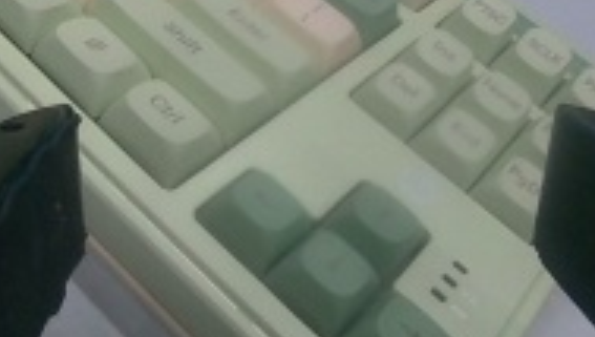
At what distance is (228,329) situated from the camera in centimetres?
13.4

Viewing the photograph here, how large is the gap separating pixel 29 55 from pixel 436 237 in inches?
4.03

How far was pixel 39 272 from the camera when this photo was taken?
81 mm

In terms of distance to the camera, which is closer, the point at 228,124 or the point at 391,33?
the point at 228,124

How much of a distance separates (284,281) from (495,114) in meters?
0.078

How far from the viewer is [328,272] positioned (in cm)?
13.6

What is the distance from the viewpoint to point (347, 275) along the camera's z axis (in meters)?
0.137

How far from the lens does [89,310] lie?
0.144 metres

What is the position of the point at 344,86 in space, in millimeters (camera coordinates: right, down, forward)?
(12, -22, 179)

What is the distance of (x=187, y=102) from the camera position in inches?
5.96

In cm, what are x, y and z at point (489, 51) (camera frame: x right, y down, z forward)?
(5.5, -3.4, 20.0)

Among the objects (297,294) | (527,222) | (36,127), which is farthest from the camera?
(527,222)

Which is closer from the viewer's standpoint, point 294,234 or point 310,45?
point 294,234

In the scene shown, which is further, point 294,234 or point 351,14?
point 351,14

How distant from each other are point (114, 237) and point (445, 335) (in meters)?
0.070

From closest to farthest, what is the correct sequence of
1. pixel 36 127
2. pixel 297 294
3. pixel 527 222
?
pixel 36 127 → pixel 297 294 → pixel 527 222

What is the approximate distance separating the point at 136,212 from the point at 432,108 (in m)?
0.082

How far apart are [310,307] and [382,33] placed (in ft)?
0.297

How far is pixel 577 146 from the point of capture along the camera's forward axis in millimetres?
92

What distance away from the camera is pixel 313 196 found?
0.507 ft

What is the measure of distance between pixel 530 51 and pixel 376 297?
0.315 ft

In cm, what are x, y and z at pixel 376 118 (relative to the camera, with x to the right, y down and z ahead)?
(2.0, -1.3, 17.5)

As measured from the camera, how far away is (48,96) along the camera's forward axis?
0.147 metres
